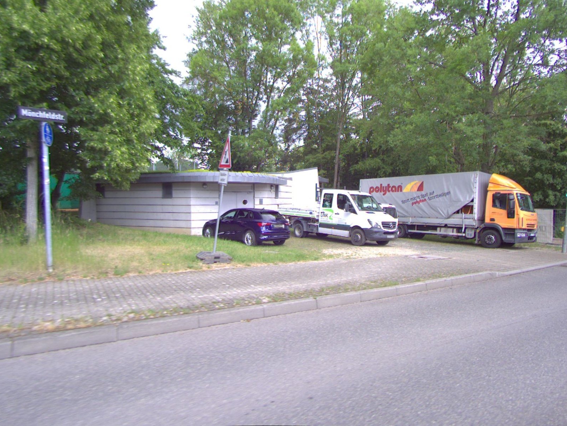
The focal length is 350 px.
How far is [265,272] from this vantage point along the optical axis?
7.28m

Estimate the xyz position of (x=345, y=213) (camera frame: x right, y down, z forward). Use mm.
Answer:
(2669, 31, 15174)

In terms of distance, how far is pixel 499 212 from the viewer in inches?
654

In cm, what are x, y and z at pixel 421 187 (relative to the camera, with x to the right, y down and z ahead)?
(750, -134, 1939)

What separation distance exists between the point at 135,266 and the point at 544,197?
2869 centimetres

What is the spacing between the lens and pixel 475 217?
17.4 metres

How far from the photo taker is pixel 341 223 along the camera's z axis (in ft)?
50.5

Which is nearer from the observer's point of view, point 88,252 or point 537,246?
point 88,252

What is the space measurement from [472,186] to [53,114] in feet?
57.0

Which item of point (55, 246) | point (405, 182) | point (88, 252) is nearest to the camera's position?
point (88, 252)

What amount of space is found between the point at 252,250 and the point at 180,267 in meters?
3.04

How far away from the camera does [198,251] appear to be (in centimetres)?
810

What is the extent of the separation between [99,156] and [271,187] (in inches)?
510

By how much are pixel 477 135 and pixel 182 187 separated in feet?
48.7

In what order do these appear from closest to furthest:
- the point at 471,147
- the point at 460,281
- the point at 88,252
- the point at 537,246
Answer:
1. the point at 88,252
2. the point at 460,281
3. the point at 537,246
4. the point at 471,147

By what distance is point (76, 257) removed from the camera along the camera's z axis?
679 cm

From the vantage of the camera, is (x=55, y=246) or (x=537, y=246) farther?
(x=537, y=246)

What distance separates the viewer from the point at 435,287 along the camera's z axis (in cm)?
737

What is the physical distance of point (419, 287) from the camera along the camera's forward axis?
7290mm

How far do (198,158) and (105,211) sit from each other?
1979 cm

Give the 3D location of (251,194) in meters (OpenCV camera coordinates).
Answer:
(-1.76, -0.96, 19.00)

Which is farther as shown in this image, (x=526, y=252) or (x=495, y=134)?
(x=495, y=134)

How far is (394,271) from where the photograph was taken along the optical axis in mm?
8289
